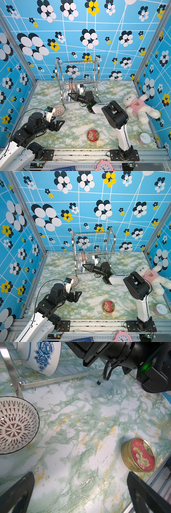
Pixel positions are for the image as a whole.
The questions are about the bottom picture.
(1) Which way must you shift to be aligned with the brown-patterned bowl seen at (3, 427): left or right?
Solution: Confirmed: left.
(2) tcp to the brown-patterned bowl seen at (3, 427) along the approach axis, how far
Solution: About 129 mm.
